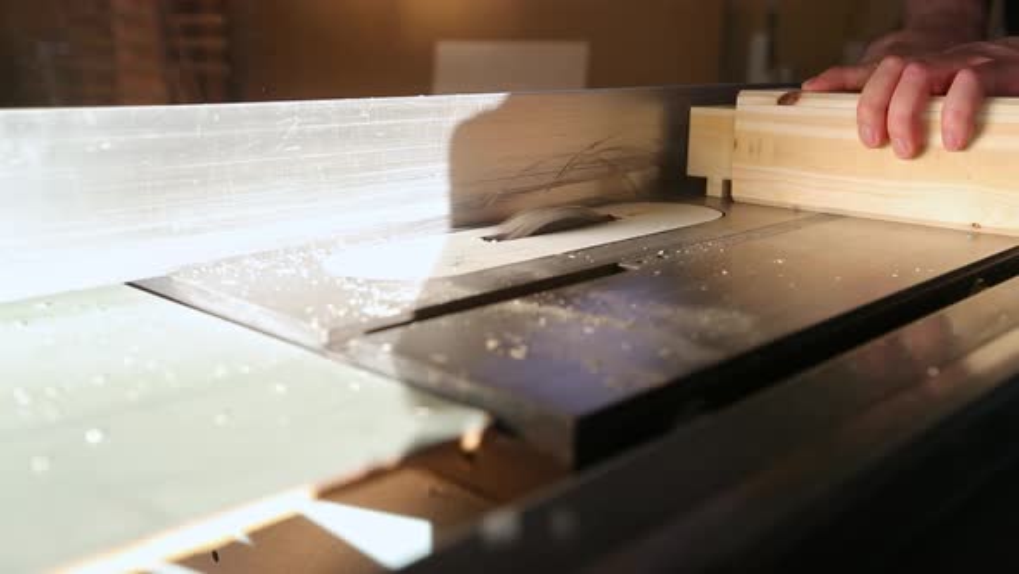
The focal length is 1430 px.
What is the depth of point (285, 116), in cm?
102.2
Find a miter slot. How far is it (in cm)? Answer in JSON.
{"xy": [503, 294], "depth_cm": 93.1}
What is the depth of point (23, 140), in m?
0.909
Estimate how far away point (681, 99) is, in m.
1.316
